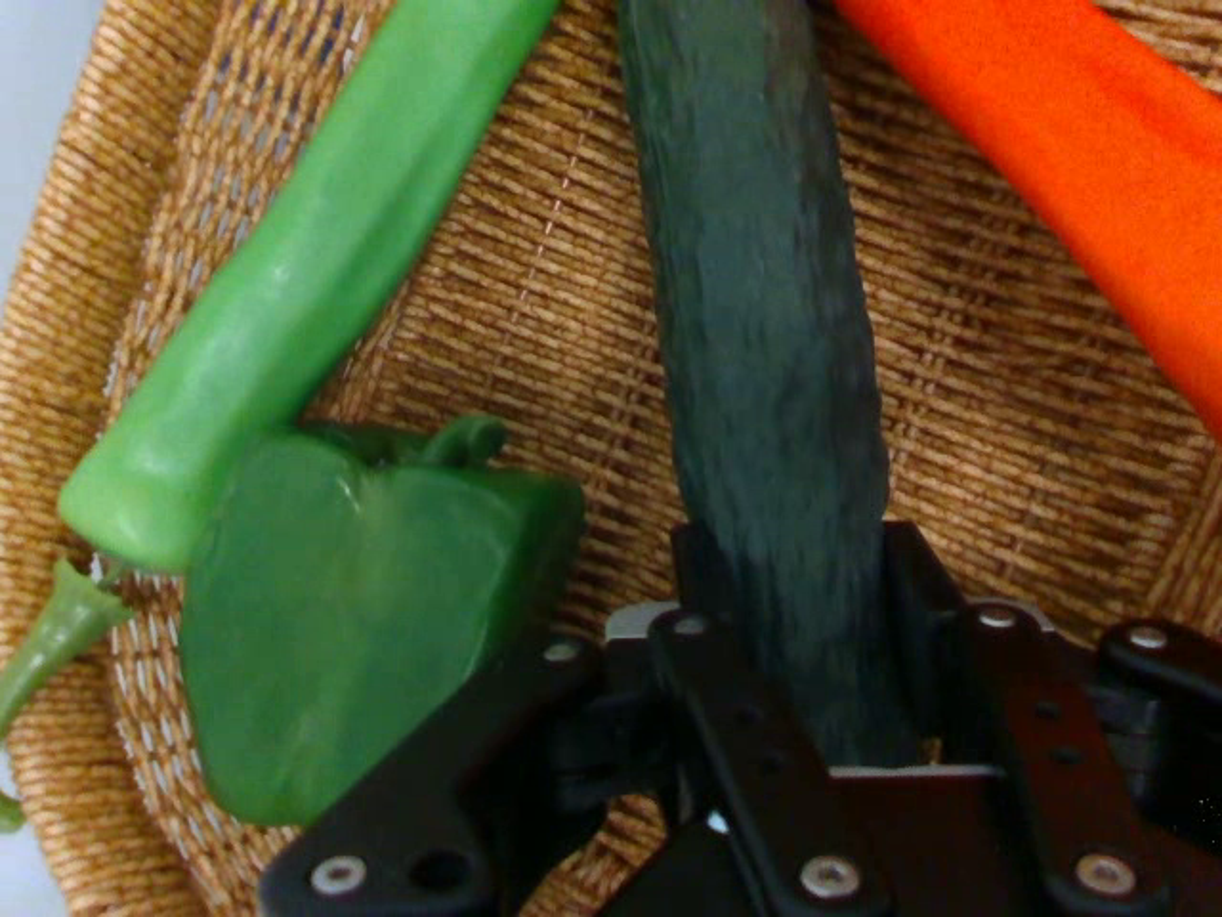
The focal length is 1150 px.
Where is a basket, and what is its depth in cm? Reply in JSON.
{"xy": [1058, 476], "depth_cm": 23.1}
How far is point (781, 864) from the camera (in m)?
0.095
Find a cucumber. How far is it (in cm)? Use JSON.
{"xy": [749, 214], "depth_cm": 18.5}
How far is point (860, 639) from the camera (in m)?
0.177
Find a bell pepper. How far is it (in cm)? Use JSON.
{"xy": [367, 562], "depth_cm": 20.6}
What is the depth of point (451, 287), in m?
0.271
